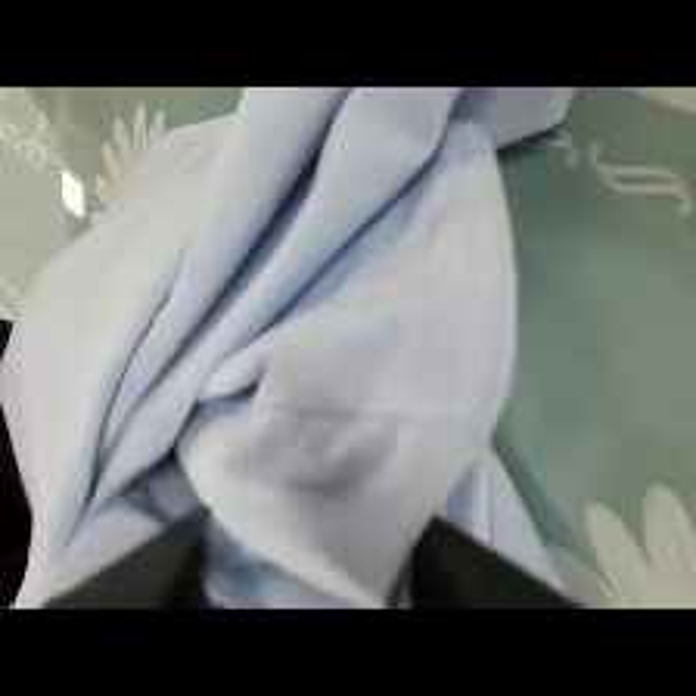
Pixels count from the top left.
Tell me the distance from the camera to the spot at column 582, row 377. [millimeters] Answer: approximately 213 millimeters
i need the depth for the spot at column 585, row 144
[millimeters] Answer: approximately 203 millimeters
Find out if the spot at column 563, row 172 is farther than 370 millimeters from the camera Answer: no
distance from camera to the spot at column 595, row 573 (millimeters)? Answer: approximately 219 millimeters
What's the camera depth reading for the spot at column 672, row 483 (millimeters)? Answer: approximately 197 millimeters
How far does the camera sit from the spot at column 691, row 349 (millimeters)? Answer: approximately 188 millimeters
